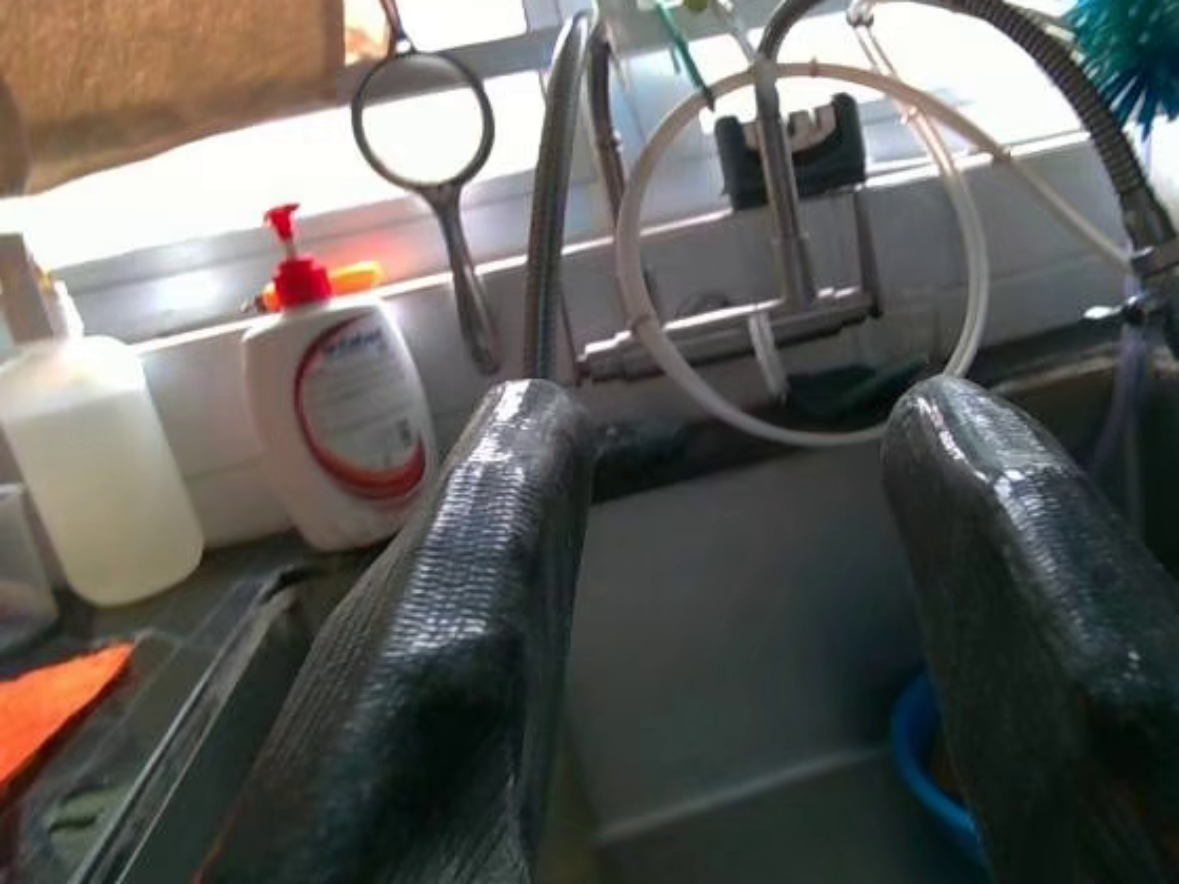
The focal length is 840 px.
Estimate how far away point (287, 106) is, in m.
0.487
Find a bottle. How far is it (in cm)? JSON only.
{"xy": [340, 409], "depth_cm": 45.7}
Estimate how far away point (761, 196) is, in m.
0.527
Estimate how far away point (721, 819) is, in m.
0.529
